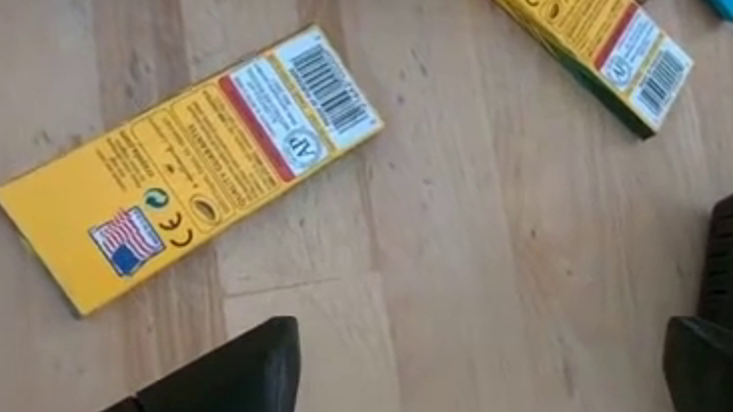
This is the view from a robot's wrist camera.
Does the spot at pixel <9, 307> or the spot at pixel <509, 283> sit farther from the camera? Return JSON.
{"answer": "spot at pixel <509, 283>"}
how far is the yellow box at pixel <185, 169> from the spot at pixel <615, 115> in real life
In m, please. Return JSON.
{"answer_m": 0.153}
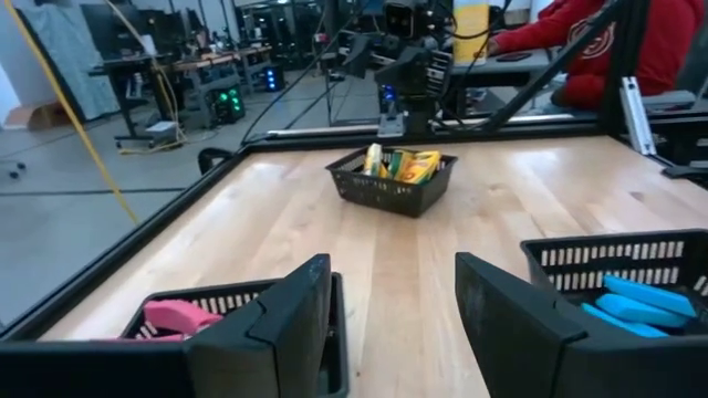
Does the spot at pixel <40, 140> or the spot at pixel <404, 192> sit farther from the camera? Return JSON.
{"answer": "spot at pixel <40, 140>"}
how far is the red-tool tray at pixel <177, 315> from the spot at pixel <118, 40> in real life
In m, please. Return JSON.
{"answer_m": 5.201}
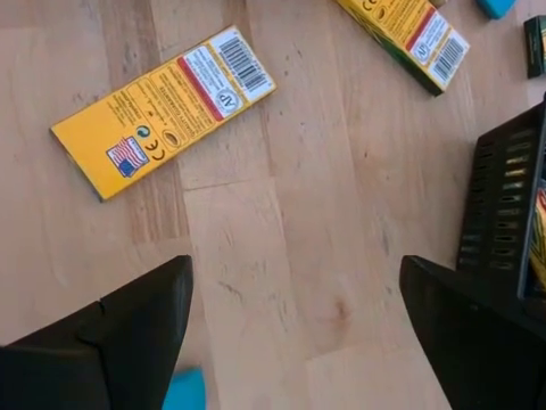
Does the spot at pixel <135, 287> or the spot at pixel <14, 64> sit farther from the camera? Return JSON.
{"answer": "spot at pixel <14, 64>"}
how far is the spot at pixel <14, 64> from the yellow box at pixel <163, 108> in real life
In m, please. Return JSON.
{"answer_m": 0.063}
